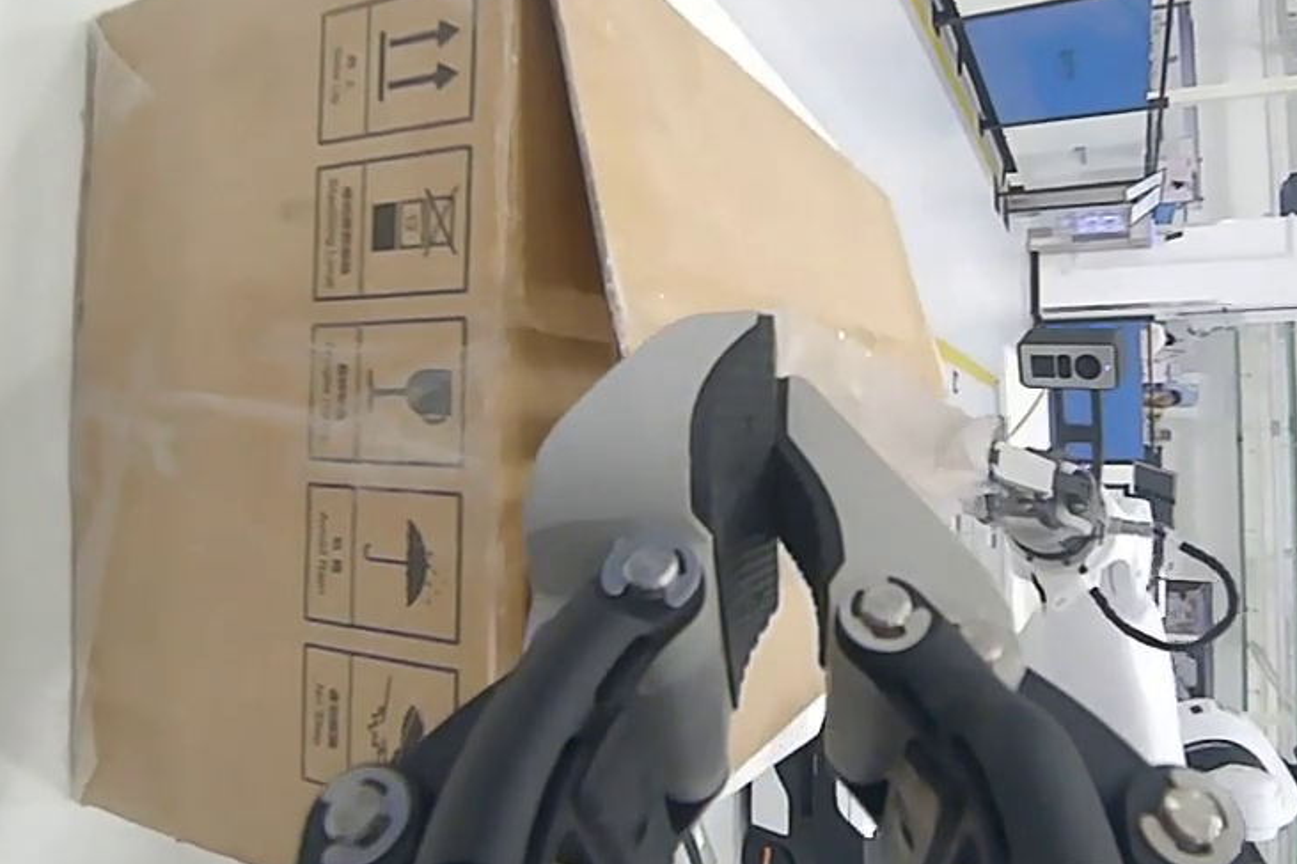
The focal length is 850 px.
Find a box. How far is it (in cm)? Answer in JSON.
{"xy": [398, 172], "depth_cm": 19.1}
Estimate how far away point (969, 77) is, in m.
4.660
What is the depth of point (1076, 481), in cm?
50.5
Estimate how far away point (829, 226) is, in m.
0.345
